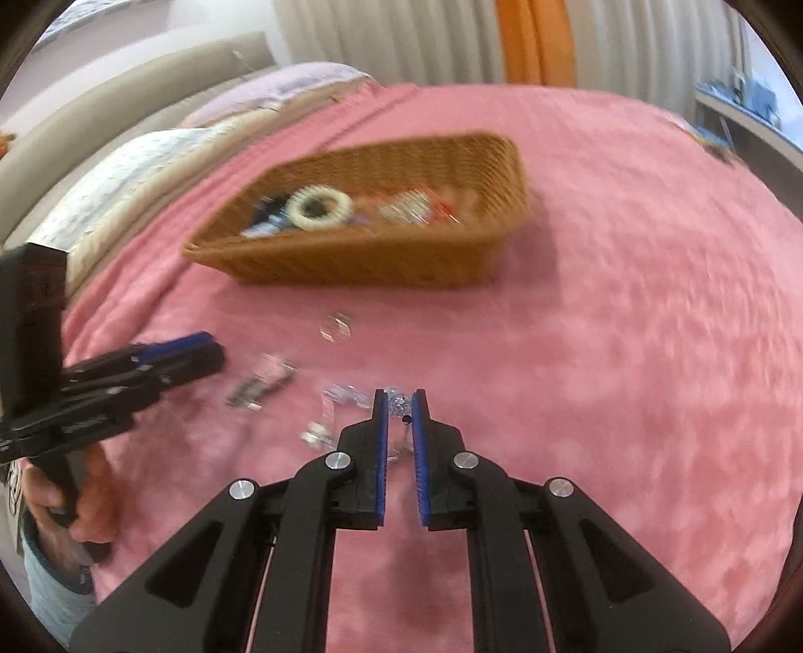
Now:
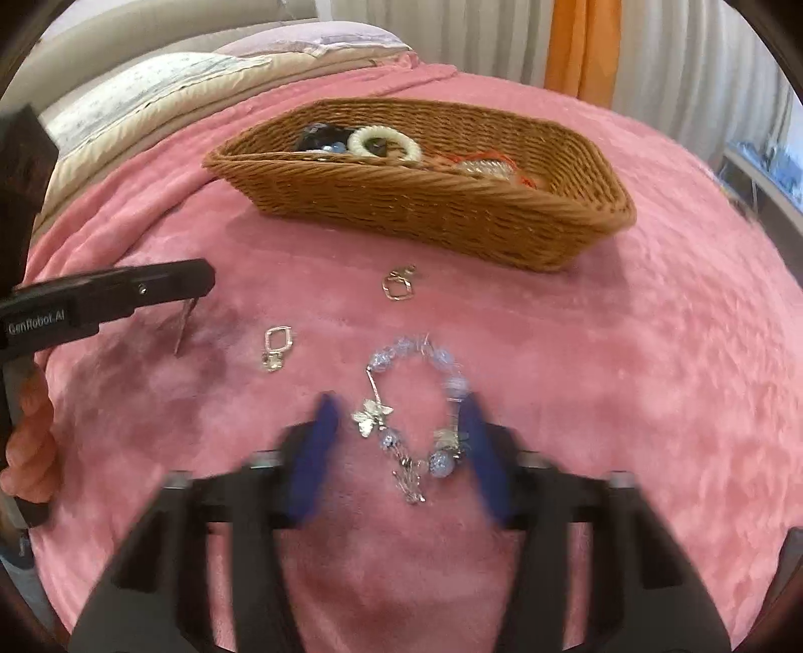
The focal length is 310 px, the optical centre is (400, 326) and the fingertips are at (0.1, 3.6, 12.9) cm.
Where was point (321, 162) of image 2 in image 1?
[264, 244]
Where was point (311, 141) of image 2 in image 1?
[264, 215]
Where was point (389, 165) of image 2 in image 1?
[318, 232]
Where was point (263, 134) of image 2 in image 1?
[227, 214]
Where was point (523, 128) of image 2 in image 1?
[450, 147]
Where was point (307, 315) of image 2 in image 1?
[271, 366]
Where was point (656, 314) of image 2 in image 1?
[591, 300]
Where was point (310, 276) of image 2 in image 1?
[273, 332]
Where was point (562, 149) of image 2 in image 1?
[488, 156]
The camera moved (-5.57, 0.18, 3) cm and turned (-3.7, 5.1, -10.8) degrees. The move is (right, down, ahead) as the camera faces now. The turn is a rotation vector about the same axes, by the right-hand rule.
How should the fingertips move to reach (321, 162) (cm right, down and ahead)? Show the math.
In image 1: (264, 244)
Lens distortion: too large to triangulate
Depth by eye ≈ 14.1 cm
Right of the camera ≈ -4.1 cm
Down from the camera ≈ -8.5 cm
Offset = (right, down, depth) − fingertips = (-4.1, -8.5, 14.1) − (0.1, 3.6, 12.9) = (-4.2, -12.1, 1.2) cm
Would closing now pinch that exact spot? no
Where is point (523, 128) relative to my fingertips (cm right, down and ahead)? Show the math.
In image 1: (450, 147)
Lens distortion: too large to triangulate
Depth by eye ≈ 22.9 cm
Right of the camera ≈ 11.4 cm
Down from the camera ≈ -18.4 cm
Offset = (right, down, depth) − fingertips = (11.4, -18.4, 22.9) − (0.1, 3.6, 12.9) = (11.3, -22.0, 10.0) cm
Would closing now pinch that exact spot? no
